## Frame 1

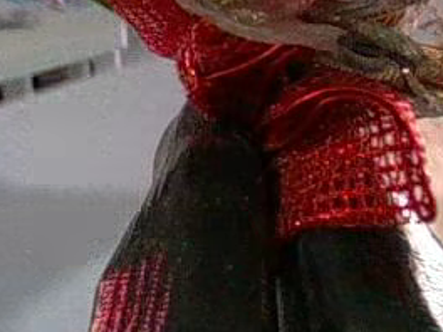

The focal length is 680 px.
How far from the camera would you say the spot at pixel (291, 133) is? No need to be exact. 0.07 m.
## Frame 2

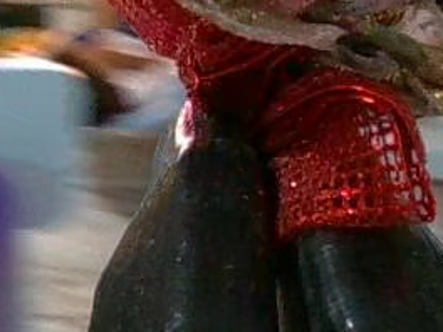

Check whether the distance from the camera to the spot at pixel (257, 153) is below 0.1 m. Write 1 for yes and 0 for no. 1
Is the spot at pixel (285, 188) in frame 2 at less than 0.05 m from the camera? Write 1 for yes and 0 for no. 0
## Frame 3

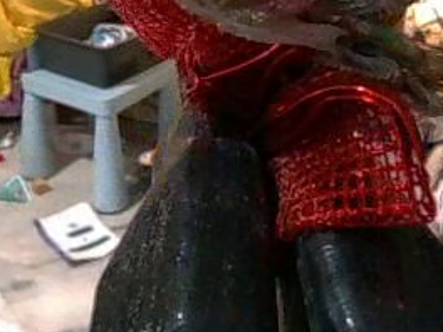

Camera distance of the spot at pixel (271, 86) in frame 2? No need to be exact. 0.08 m.
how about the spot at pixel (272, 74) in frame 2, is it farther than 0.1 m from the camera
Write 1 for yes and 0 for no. 0
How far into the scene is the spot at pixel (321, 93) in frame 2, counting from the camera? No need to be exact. 0.07 m.
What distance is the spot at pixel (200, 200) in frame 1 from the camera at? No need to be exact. 0.07 m.
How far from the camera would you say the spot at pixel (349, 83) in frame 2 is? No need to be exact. 0.07 m.
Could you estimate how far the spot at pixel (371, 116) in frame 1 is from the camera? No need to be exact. 0.07 m.
